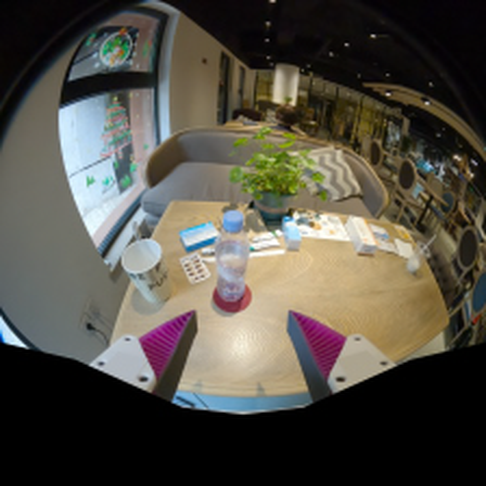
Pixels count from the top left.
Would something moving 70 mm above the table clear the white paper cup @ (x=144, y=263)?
Nope
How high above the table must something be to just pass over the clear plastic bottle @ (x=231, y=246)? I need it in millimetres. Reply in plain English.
Its top is 217 mm up.
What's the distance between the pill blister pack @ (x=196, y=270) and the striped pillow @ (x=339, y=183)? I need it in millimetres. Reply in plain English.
Somewhere around 1256 mm.
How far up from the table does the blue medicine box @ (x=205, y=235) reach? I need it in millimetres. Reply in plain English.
I'd say 27 mm.
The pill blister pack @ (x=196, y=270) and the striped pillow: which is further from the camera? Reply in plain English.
The striped pillow is farther.
